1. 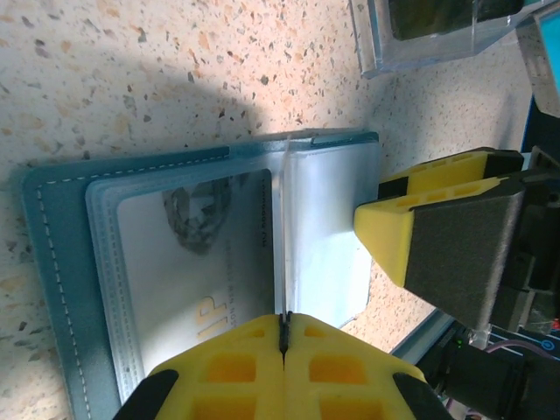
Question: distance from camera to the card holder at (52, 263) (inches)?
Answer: Approximately 3.2 inches

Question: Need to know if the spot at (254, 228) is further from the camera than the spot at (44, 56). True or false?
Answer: True

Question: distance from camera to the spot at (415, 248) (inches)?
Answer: Approximately 5.5 inches

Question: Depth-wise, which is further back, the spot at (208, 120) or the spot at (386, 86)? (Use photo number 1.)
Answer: The spot at (386, 86)

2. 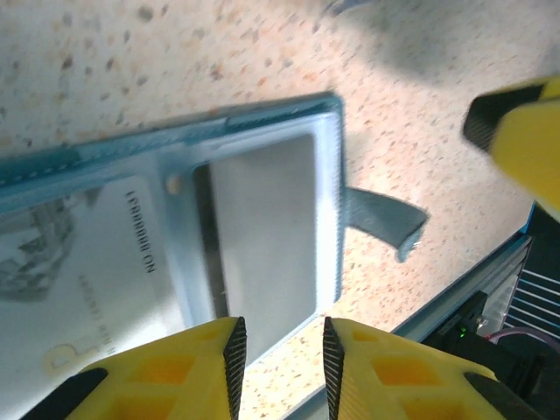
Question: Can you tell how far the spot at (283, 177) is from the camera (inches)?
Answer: Approximately 4.8 inches

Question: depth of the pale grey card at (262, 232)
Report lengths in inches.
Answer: Approximately 4.8 inches

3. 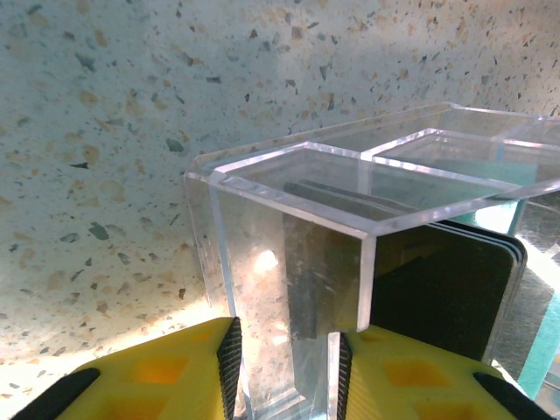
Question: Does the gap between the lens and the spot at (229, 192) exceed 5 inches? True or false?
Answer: False

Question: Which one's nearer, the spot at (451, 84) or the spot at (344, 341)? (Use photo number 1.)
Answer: The spot at (344, 341)

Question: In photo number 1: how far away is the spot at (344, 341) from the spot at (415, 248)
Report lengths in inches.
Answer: Approximately 3.1 inches

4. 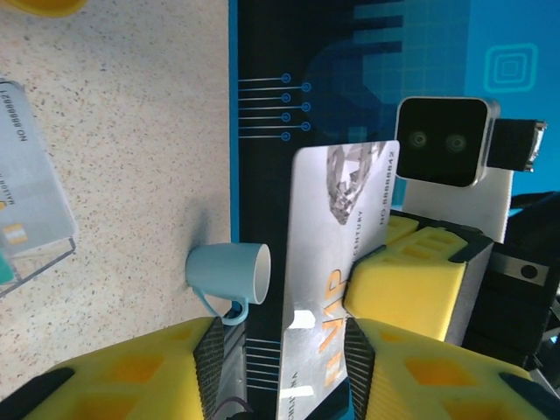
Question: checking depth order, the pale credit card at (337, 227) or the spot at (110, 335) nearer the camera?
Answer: The pale credit card at (337, 227)

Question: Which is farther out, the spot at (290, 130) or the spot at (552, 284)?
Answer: The spot at (290, 130)

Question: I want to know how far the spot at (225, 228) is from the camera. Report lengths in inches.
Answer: Approximately 24.2 inches

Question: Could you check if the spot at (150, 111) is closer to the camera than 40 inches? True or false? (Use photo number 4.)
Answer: True

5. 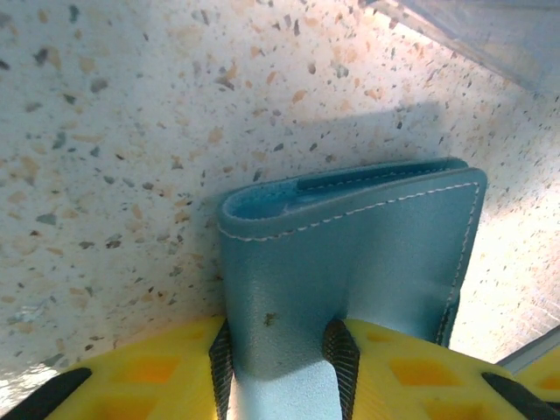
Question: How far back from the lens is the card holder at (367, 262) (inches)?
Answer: Approximately 3.3 inches

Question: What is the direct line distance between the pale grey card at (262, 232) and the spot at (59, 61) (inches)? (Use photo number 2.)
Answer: Approximately 3.0 inches

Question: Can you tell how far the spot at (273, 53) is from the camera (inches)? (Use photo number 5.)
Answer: Approximately 2.8 inches

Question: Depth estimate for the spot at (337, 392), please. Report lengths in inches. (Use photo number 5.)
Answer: Approximately 4.1 inches

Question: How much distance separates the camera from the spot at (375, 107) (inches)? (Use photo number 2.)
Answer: Approximately 6.4 inches

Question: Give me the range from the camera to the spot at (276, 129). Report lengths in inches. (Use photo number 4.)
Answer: Approximately 26.3 inches

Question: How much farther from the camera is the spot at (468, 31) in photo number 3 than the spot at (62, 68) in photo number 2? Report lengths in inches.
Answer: 1.3 inches

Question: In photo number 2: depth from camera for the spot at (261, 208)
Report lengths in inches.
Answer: Approximately 4.6 inches

